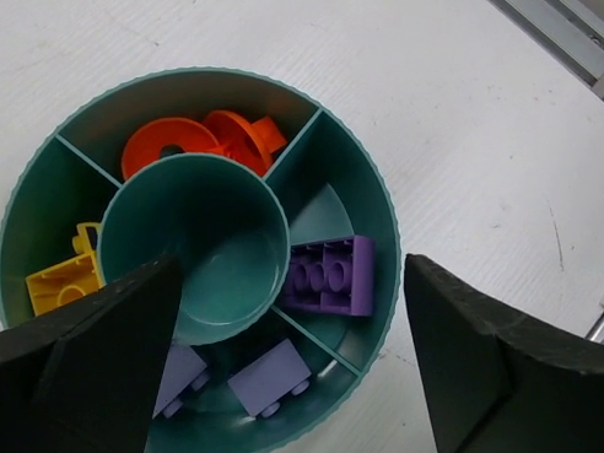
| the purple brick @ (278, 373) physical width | 1.9 centimeters |
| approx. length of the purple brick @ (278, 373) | 3.0 centimeters |
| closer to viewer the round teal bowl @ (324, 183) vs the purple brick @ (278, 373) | The purple brick |
